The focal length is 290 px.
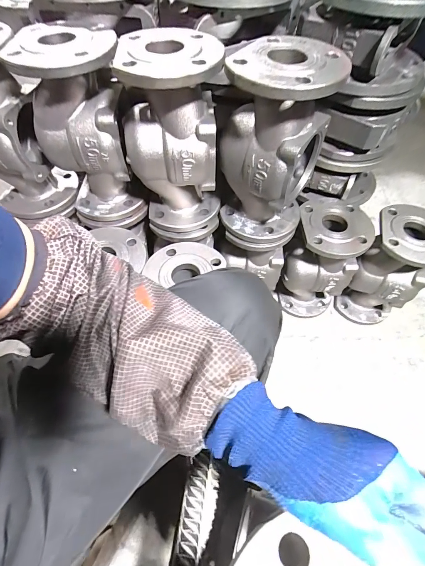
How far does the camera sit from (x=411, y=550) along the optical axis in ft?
0.495

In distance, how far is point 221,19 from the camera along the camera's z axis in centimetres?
41.3

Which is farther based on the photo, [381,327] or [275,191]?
[381,327]

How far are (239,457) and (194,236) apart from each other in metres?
0.453

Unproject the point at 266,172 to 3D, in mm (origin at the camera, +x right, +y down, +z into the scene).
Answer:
(80, -164, 435)

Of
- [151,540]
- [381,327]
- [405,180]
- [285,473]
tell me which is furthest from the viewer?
[405,180]

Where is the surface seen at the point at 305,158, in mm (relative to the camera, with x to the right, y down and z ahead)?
(161, -216, 508)

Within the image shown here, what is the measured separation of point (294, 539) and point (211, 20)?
577 millimetres

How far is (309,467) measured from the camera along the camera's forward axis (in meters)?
0.167

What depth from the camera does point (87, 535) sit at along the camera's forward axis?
0.298m

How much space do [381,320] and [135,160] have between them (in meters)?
0.692

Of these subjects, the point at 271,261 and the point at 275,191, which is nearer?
the point at 275,191

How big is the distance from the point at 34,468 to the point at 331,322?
2.259 feet

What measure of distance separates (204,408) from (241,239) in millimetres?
406

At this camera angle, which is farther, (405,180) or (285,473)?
(405,180)

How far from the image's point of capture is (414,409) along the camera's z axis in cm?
64.1

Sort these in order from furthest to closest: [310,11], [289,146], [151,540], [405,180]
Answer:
1. [405,180]
2. [151,540]
3. [310,11]
4. [289,146]

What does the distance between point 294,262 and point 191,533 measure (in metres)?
0.508

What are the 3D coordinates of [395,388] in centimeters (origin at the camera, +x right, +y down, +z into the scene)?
(42.1, 24.2, 67.2)

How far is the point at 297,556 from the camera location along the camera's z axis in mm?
172

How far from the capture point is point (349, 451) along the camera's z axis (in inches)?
6.84

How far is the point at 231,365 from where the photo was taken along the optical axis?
7.69 inches

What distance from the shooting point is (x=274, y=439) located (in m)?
0.179
